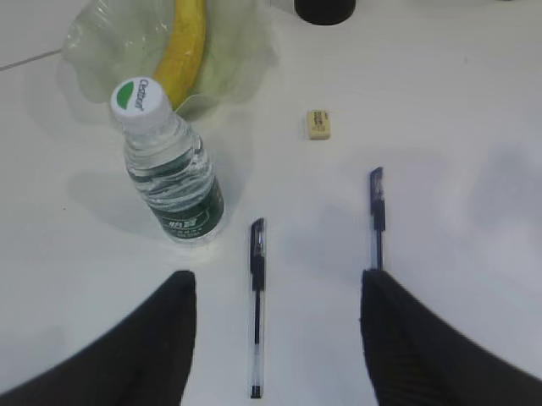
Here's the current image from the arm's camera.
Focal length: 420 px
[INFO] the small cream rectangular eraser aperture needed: 0.024 m
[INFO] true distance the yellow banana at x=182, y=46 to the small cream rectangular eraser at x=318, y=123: 0.174 m
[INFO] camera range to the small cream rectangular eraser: 0.442 m
